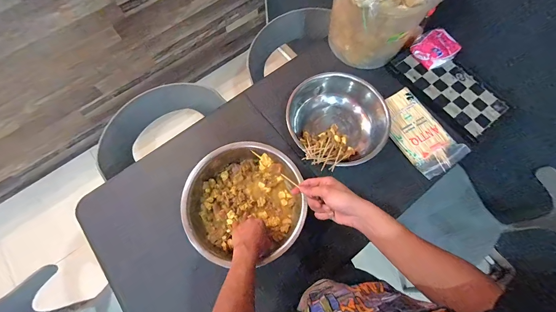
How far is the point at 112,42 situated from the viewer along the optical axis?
4.178 feet

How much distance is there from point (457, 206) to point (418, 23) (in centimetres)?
70.9

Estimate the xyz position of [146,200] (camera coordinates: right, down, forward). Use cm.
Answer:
(-42.5, 14.4, 87.6)

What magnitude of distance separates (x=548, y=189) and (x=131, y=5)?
5.743 feet

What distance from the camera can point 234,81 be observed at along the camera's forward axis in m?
1.720

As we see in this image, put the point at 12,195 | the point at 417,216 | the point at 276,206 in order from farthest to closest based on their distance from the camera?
the point at 12,195
the point at 417,216
the point at 276,206

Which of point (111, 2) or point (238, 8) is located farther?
point (238, 8)

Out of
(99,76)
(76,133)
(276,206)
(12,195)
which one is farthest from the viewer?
(12,195)

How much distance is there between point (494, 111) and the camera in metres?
0.807

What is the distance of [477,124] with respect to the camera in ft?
2.607

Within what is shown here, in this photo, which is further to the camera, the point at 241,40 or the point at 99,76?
the point at 241,40

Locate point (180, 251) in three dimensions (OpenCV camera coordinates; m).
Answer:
(-0.309, 0.301, 0.863)

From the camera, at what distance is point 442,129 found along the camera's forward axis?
0.797 metres

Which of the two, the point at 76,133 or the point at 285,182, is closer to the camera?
the point at 285,182

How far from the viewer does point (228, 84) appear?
1.716 metres

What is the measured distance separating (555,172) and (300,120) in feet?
2.601

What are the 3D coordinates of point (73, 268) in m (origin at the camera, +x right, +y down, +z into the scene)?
(-1.098, 0.603, 1.456)

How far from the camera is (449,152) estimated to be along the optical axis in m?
0.779

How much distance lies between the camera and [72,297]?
1420mm

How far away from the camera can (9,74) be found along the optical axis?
3.569 ft

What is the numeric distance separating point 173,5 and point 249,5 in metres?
0.456

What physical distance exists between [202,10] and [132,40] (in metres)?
0.396

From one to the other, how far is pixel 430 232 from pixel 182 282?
0.912 m
